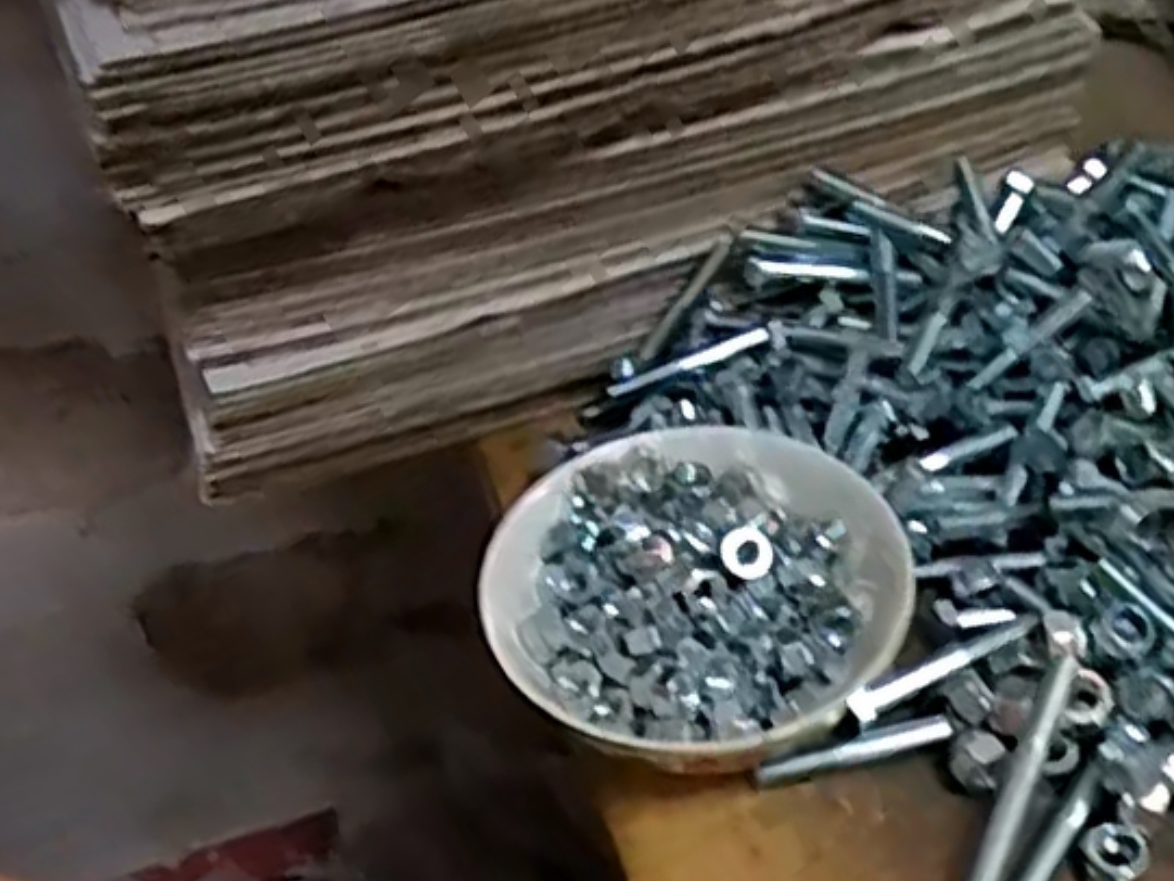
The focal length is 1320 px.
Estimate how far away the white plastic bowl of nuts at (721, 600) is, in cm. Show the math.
Endpoints: (476, 595), (917, 595)
Physical span ~ 14.6 cm
Apparent span = 917 - 476 = 441 px
Depth = focal length * physical span / apparent span = 1320 * 14.6 / 441 = 43.7 cm
